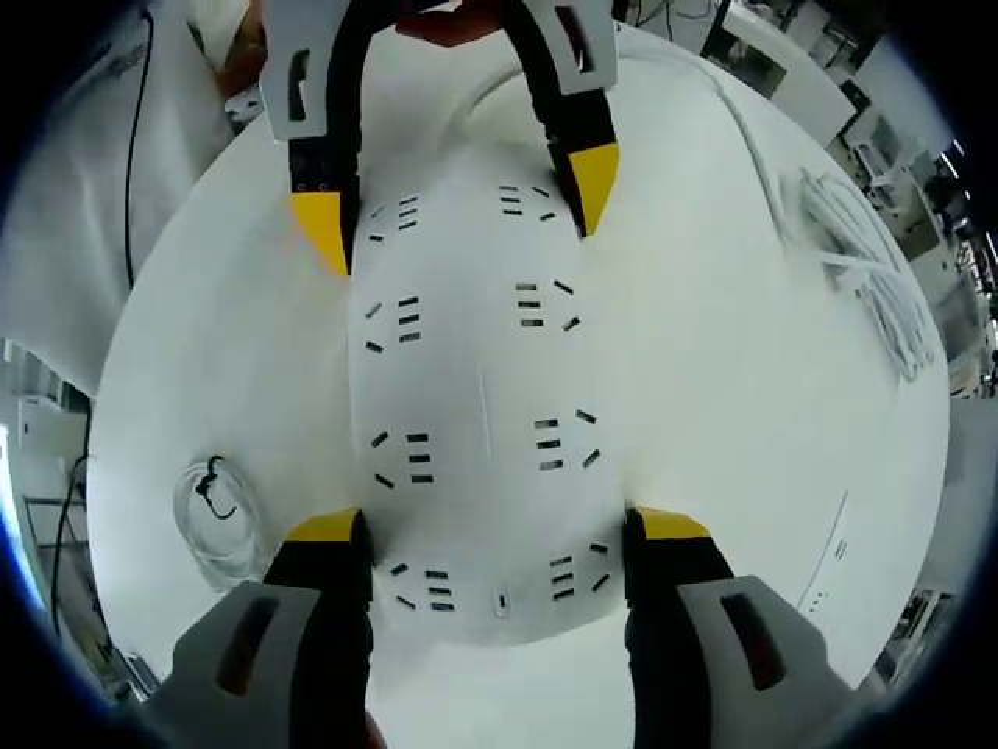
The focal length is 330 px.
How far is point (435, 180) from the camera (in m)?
0.116
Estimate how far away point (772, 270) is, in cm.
14.3
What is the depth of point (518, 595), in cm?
8.7
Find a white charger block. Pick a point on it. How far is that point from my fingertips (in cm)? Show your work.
Where the fingertips would meet: pixel (526, 508), depth ~ 12.8 cm
White charger block: pixel (490, 498), depth ~ 9.4 cm
Ahead = object depth - fingertip depth = 9.4 - 12.8 = -3.4 cm
Right of the fingertips ~ -1.4 cm
Down from the fingertips ~ -1.8 cm
Total distance = sqrt(ahead**2 + right**2 + down**2) = sqrt((-3.4)**2 + (-1.4)**2 + (-1.8)**2) = 4.1 cm
